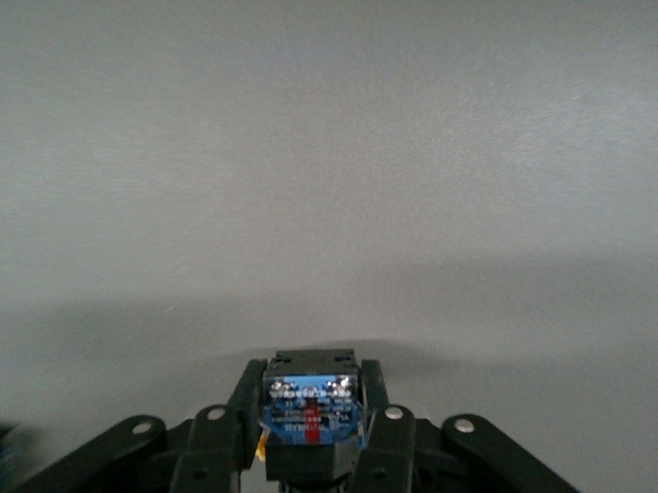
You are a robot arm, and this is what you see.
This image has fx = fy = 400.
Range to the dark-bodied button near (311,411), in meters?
0.139

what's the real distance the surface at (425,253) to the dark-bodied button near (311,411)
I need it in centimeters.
9.4

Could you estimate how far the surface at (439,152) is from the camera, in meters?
0.190

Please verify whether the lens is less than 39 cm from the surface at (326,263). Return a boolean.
True

